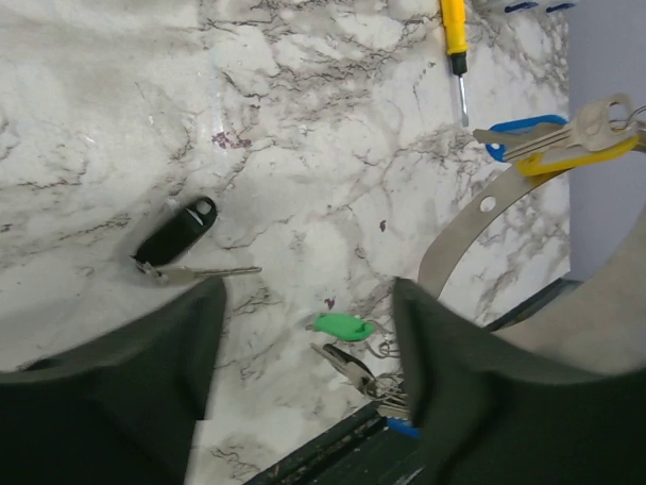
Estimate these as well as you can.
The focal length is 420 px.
### Suppose another picture is butted against this photo's right edge. Is the black-capped key @ column 176, row 235 nearer that shared border than the opposite edge?
no

### Right or left: which direction should I push the black-capped key @ column 176, row 235 to close its gap with the photo's centre line?
right

